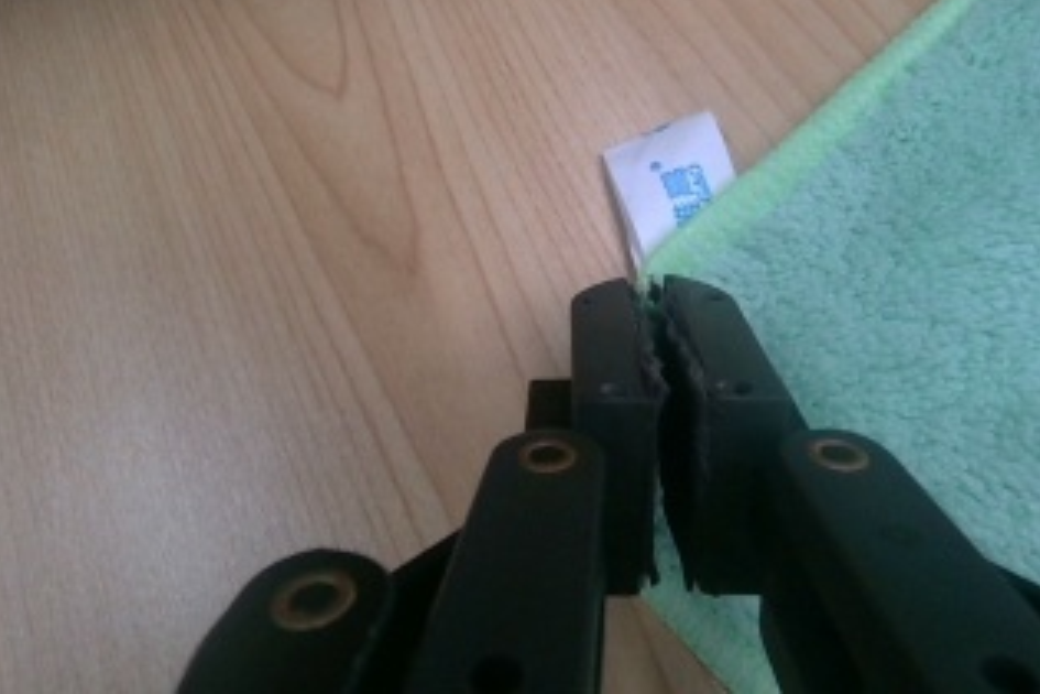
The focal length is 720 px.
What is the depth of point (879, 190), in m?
0.109
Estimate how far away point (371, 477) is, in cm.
11.0
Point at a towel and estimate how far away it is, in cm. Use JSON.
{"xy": [995, 252], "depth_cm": 9.9}
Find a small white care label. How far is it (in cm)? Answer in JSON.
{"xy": [668, 170], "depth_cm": 11.7}
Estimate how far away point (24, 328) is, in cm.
12.0
